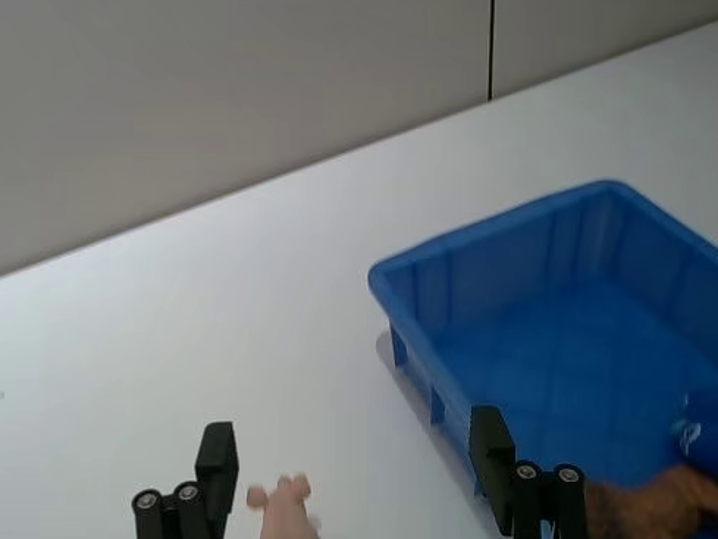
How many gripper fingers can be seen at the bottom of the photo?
Two
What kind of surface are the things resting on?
A plain white surface
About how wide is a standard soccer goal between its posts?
A standard soccer goal is about 7.32 metres wide between its posts.
Say whether the box near [586, 320] is located less than 72 cm from the camera that shot this.
Yep.
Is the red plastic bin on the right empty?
The plastic bin is blue, not red, and it isn't empty, as there is something brown in it.
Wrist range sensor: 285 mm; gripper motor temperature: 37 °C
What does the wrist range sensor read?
285 mm
I need to know if point [41, 362] is closer than 30 cm to the camera.
Nope.
